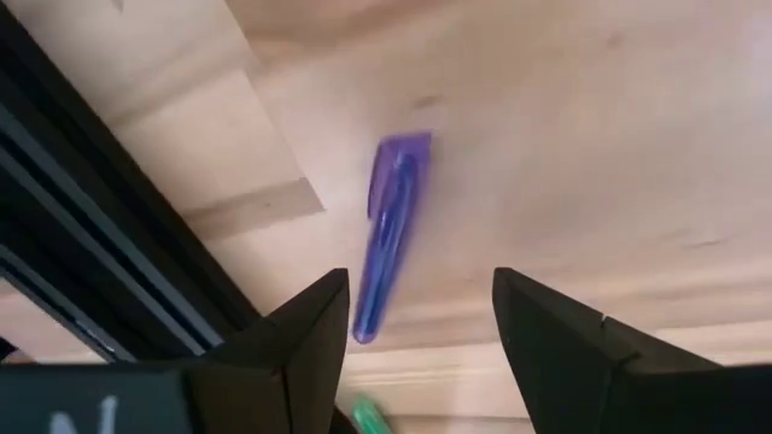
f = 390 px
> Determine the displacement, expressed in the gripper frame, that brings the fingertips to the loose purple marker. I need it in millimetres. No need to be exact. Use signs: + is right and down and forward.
[-10, -13, 9]
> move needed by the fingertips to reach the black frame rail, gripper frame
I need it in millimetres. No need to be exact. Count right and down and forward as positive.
[-101, -3, 18]
